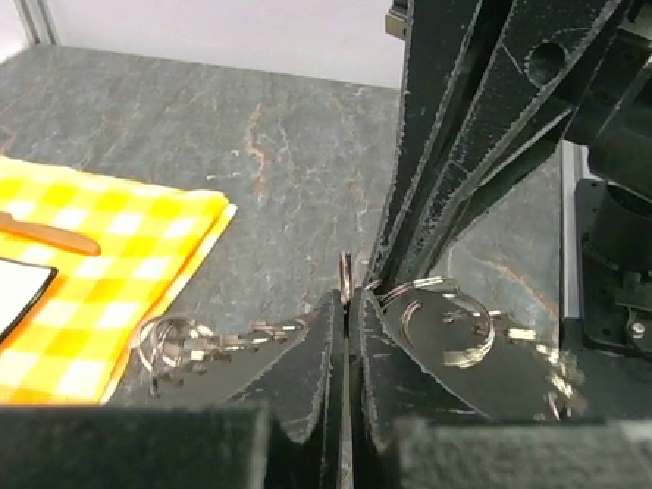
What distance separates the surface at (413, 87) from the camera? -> 0.135 m.
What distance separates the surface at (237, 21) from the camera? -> 0.739 m.
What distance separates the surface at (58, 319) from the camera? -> 0.412 m.
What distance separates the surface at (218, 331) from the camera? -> 0.408 m.
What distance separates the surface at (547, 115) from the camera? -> 0.148 m.
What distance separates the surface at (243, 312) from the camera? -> 0.422 m.
